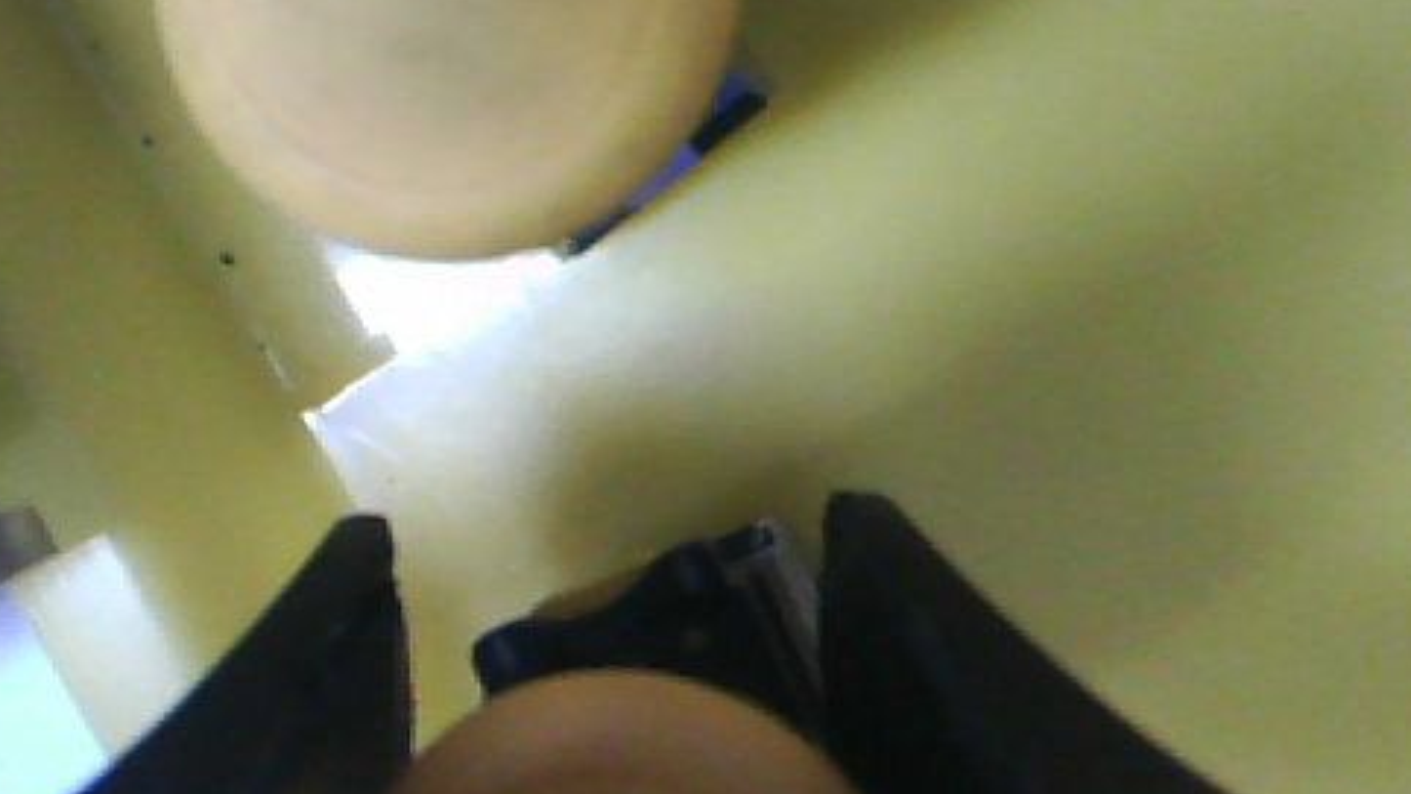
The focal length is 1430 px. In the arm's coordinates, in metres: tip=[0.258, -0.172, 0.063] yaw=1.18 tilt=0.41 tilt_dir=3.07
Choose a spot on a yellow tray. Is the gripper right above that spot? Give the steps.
Yellow tray: at (1119, 244)
Spot straight below the gripper: (627, 619)
Offset right in the picture ≈ 0.052 m
Offset up in the picture ≈ 0.030 m
Picture right, in the arm's axes = (cos(yaw), sin(yaw)) = (cos(1.18), sin(1.18)) = (0.381, 0.925)
Picture up, in the arm's axes = (-sin(yaw), cos(yaw)) = (-0.925, 0.381)
Move = offset right * picture right + offset up * picture up = 0.052 * (0.381, 0.925) + 0.030 * (-0.925, 0.381) = (-0.008, 0.060) m
New position = tip + move = (0.258, -0.172) + (-0.008, 0.060) = (0.250, -0.112) m
Length of the move = sqrt((-0.008)^2 + 0.060^2) = 0.061 m
Lined up (within 0.02 m)? 0.061 >= 0.02, so no
